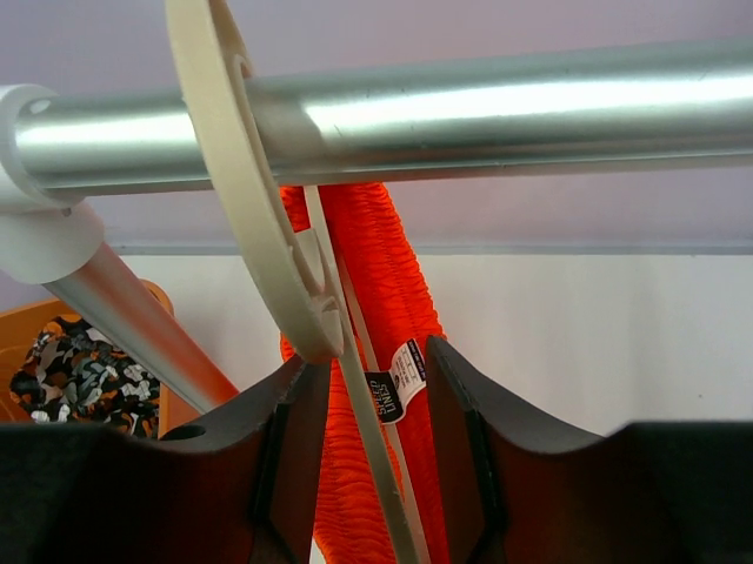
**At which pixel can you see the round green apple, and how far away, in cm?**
not visible

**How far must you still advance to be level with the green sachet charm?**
not found

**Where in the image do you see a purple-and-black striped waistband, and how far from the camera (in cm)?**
not visible

**Point to an orange waistband, then give the depth in cm.**
(377, 306), 21.2 centimetres

